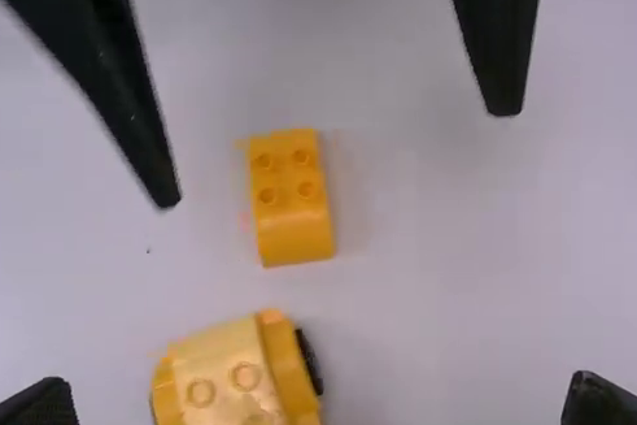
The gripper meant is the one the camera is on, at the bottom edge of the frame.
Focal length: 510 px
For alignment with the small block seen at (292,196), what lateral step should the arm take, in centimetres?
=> Just about 1.0 cm left.
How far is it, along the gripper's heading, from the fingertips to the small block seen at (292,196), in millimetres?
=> 124 mm or so.
